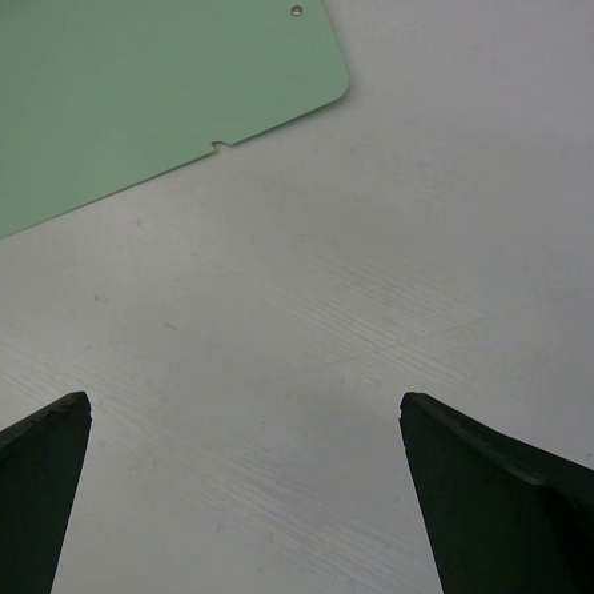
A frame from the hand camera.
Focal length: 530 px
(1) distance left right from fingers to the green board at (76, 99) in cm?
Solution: left by 13.1
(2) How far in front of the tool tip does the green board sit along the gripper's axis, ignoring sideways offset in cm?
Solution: 32.2
